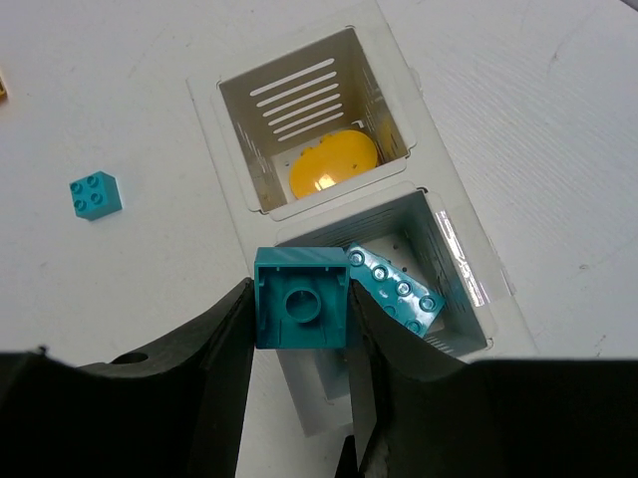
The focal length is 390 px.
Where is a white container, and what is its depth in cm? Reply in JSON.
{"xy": [337, 75], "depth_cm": 22.9}
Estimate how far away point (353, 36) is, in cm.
19.9
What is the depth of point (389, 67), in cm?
18.8
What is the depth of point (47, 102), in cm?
37.6
